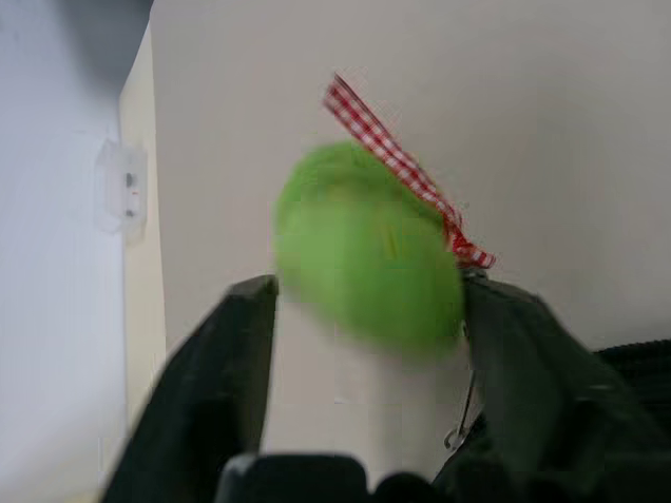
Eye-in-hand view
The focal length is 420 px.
Give a pixel on a green charm, and its distance along the optical axis in inches.
=> x=366, y=262, 3.6in
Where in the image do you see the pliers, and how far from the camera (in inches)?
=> I can't spot any pliers.
what is distance of the surface at x=465, y=288 to the camera
Give it in inches.
=> 3.8in
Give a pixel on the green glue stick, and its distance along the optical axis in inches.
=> This photo doesn't show any green glue stick.
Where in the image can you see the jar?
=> There isn't a jar in this view.
